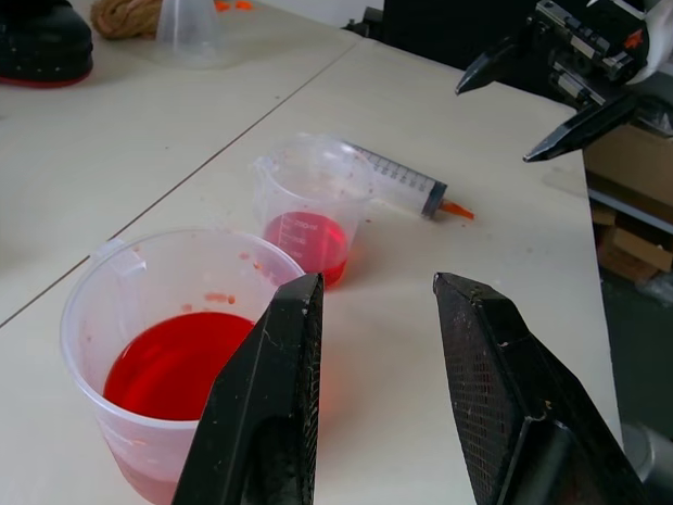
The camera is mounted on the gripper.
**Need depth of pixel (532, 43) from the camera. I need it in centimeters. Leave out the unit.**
29.9

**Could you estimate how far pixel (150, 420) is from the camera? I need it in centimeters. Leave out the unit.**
13.3

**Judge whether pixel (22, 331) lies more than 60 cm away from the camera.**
no

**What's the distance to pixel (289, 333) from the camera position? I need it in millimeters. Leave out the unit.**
71

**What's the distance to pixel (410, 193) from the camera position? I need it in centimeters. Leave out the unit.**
39.4

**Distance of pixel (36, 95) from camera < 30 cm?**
no

